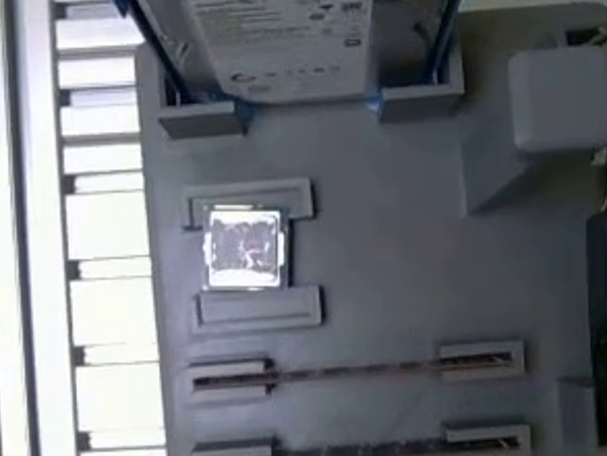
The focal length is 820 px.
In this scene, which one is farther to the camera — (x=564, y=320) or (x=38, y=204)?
(x=38, y=204)

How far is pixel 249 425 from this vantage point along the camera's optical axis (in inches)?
14.17

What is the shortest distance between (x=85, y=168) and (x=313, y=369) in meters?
0.14

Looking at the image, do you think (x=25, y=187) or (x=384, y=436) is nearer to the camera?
(x=384, y=436)

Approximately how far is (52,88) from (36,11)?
0.118 feet

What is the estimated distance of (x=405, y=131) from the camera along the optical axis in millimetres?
371

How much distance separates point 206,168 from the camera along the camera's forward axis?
1.220ft

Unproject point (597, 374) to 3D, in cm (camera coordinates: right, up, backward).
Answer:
(12.1, -6.0, -32.7)

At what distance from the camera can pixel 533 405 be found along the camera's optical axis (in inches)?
14.02

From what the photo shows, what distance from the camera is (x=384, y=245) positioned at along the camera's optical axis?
1.200 ft

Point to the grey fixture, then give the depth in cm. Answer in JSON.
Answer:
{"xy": [367, 305], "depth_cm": 36.3}

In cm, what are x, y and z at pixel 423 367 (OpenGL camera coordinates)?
(5.3, -6.2, -35.8)

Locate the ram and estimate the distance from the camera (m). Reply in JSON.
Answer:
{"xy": [355, 369], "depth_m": 0.360}

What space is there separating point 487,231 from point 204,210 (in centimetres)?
12.5

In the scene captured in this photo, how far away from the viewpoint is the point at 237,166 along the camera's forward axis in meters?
0.37

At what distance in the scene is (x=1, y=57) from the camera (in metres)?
0.39

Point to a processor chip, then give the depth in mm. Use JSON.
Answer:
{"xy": [243, 249], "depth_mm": 357}

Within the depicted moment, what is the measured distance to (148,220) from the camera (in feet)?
1.22

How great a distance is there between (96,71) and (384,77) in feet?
0.44

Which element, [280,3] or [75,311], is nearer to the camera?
[280,3]
